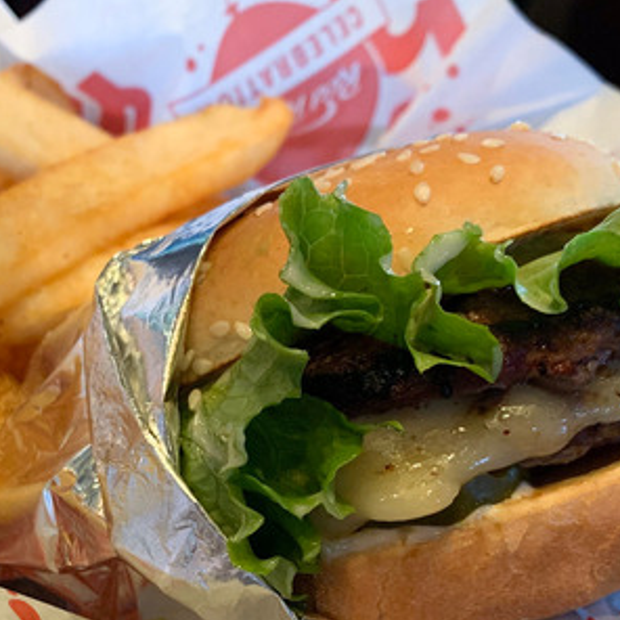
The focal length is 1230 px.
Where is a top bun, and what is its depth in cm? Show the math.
Position in the image: (413, 216)
Edge pixels: (191, 296), (598, 149)
Apparent size = √((598 − 191)² + (296 − 149)²) = 433 px
Real size ≈ 7.3 cm
Distance = focal length × real size / apparent size = 1230 × 7.3 / 433 = 20.7 cm
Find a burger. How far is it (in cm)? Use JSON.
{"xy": [466, 384], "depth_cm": 19.4}
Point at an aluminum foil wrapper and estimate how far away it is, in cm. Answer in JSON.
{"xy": [120, 468], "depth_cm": 20.3}
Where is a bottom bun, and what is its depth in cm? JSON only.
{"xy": [539, 543], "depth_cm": 20.2}
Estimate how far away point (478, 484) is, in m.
0.205
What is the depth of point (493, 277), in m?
0.191
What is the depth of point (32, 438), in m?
0.234
